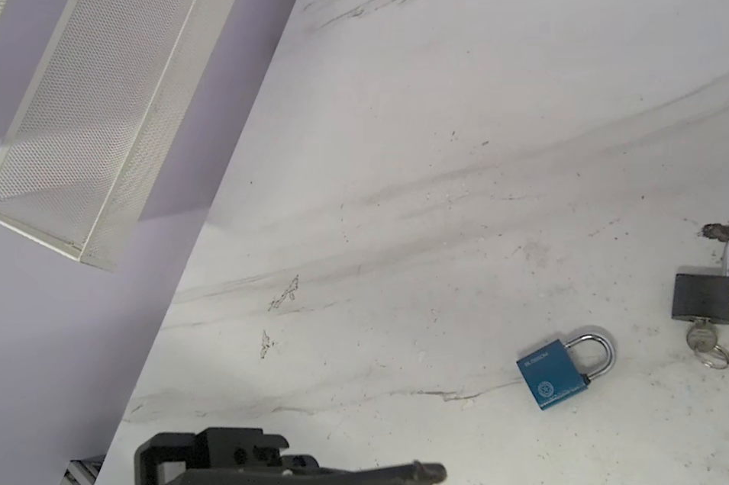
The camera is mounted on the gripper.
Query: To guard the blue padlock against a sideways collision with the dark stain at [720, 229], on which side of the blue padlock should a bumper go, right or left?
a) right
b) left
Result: a
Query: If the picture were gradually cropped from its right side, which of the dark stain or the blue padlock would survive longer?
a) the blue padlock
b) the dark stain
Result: a
